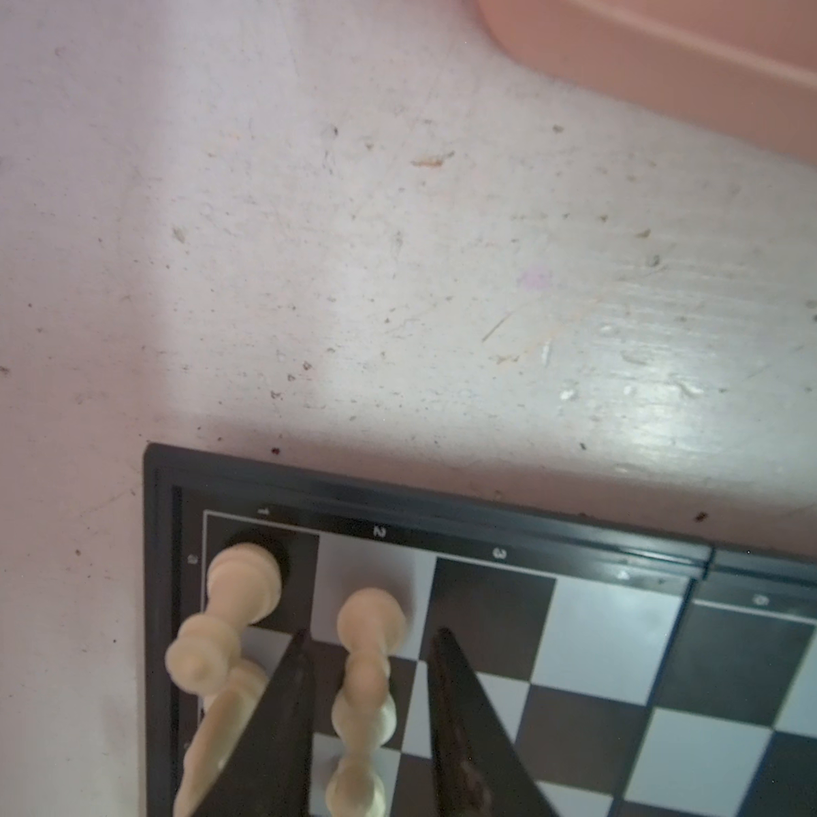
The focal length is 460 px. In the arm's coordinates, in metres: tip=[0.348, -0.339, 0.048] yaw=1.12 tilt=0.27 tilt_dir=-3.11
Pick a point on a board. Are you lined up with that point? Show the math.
Board: at (616, 637)
Spot straight below the gripper: (363, 666)
Gap right in the image: about 0.057 m
Gap up in the image: about -0.003 m
Image right, in the arm's axes = (cos(yaw), sin(yaw)) = (cos(1.12), sin(1.12)) = (0.436, 0.900)
Image up, in the arm's axes = (-sin(yaw), cos(yaw)) = (-0.900, 0.436)
Move = gap right * image right + gap up * image up = 0.057 * (0.436, 0.900) + (-0.003) * (-0.900, 0.436) = (0.028, 0.050) m
New position = tip + move = (0.348, -0.339) + (0.028, 0.050) = (0.376, -0.289) m
Distance to move = sqrt(0.028^2 + 0.050^2) = 0.057 m
Lined up (within 0.02 m)? 0.057 >= 0.02, so no
